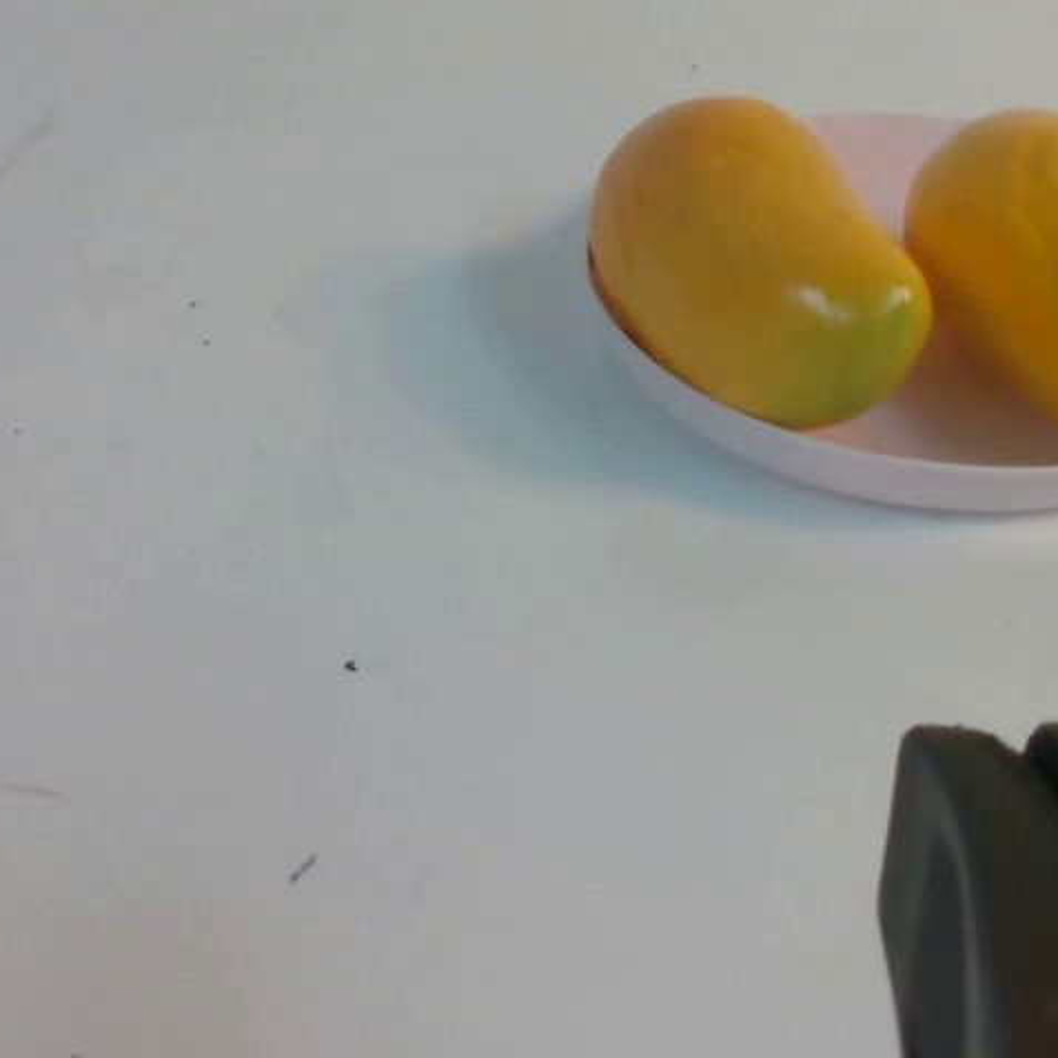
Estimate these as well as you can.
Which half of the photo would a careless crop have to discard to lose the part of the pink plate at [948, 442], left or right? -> right
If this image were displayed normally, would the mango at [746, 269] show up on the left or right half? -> right
